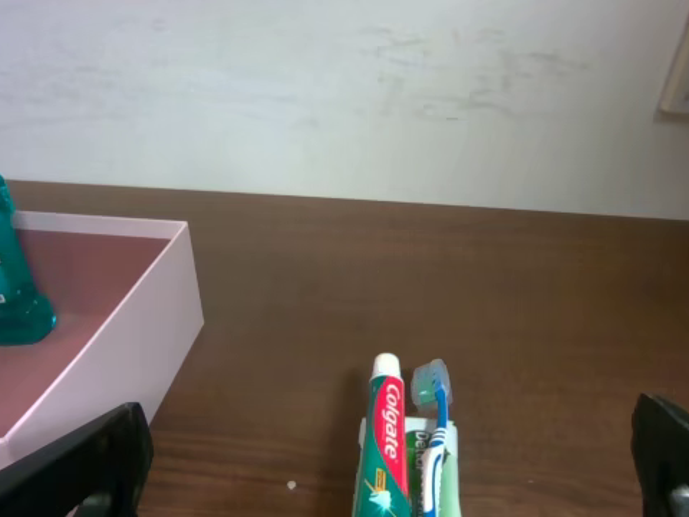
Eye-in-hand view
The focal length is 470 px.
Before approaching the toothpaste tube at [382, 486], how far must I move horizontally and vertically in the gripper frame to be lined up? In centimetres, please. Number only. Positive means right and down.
(0.4, 11.5)
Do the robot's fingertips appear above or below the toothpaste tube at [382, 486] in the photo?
above
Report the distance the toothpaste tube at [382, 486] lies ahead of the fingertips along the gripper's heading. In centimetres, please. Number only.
8.0
